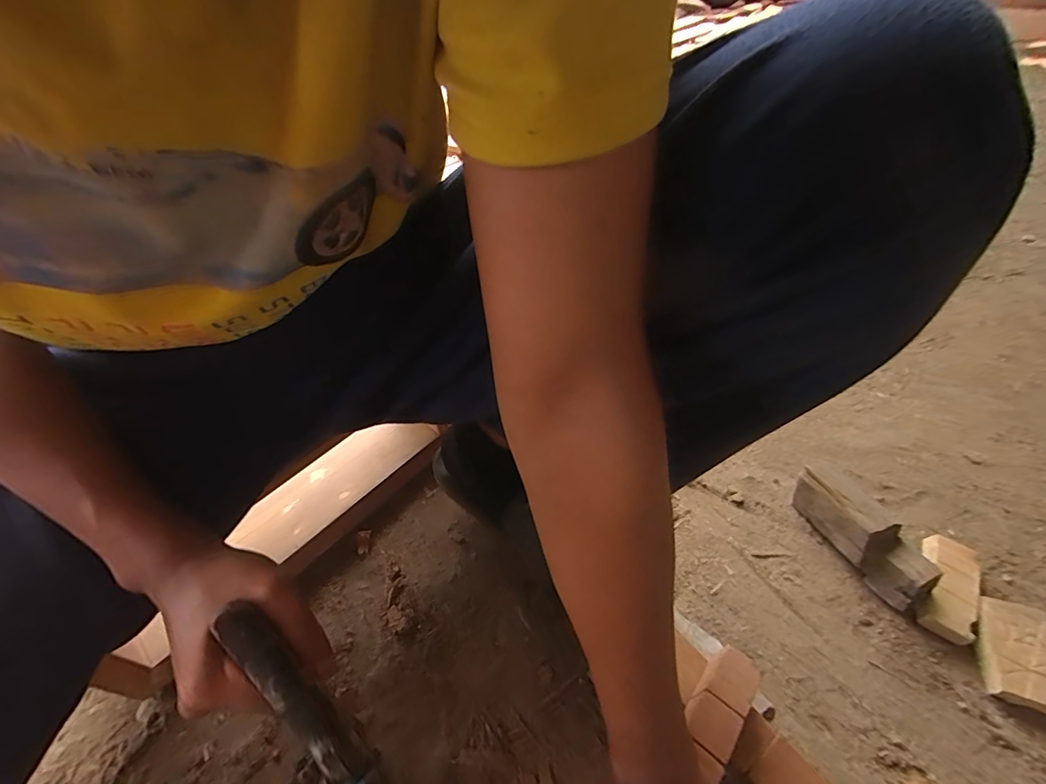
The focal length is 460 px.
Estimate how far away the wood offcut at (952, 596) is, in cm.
48.0
